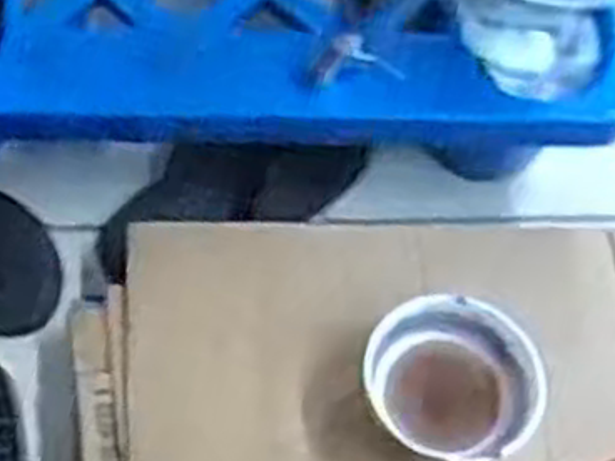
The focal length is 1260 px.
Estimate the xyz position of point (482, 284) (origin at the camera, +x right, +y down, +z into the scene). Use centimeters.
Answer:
(12.8, 4.0, 95.9)

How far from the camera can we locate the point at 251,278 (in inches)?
37.18

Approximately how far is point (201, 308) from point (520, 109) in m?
0.270

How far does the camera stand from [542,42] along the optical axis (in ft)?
3.075

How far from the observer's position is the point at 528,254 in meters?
0.950

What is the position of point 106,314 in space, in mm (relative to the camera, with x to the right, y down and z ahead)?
(-147, 62, 911)

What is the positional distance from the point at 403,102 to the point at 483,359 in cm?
18.5

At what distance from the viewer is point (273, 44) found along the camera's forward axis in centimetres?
89.5

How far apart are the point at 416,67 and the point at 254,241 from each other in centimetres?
17.0

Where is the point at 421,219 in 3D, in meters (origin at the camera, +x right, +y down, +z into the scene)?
(0.089, -0.008, 1.016)

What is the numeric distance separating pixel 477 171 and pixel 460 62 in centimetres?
13.9

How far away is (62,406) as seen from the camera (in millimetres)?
932

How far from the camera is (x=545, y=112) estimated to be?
0.894 metres

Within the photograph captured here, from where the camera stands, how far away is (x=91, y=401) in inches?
33.97

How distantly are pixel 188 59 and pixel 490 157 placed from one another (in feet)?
0.879

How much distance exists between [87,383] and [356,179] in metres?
0.280

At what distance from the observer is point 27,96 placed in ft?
2.789

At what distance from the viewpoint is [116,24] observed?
0.898 meters
